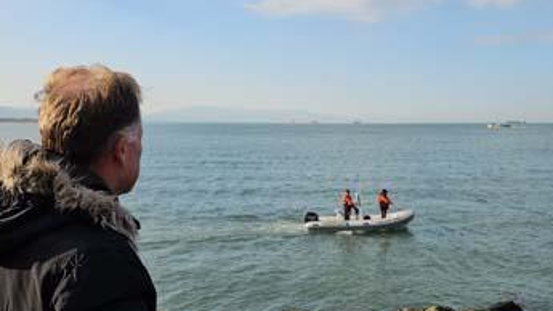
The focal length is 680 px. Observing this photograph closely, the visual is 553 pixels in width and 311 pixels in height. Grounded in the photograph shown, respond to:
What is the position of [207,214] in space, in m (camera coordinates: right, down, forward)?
(-3.93, 3.39, 39.76)

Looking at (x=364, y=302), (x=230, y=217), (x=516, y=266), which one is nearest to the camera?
(x=364, y=302)

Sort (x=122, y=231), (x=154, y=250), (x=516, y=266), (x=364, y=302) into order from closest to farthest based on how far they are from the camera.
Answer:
1. (x=122, y=231)
2. (x=364, y=302)
3. (x=516, y=266)
4. (x=154, y=250)

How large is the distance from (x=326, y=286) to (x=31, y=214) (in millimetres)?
20859

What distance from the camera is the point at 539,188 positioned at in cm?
5158

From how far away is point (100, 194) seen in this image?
188cm

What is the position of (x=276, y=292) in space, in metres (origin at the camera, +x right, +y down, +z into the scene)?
(0.00, 4.29, 21.27)

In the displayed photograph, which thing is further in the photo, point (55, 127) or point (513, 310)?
point (513, 310)

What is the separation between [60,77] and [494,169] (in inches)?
2906

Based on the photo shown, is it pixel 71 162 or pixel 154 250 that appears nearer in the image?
pixel 71 162

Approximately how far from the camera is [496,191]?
4917cm

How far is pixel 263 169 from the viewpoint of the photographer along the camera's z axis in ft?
247

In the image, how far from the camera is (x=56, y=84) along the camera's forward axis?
207cm

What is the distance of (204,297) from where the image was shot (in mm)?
20627

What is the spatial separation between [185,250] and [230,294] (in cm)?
783

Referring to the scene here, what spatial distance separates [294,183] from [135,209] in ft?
62.0

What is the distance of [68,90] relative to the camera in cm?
202

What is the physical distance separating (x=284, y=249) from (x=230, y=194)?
70.4 ft

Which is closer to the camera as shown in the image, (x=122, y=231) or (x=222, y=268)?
(x=122, y=231)

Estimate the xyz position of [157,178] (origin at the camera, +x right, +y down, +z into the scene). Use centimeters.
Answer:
(-1084, 219, 6419)

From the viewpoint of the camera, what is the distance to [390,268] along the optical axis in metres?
24.7

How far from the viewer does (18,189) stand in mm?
1888

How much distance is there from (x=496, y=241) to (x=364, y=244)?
576cm
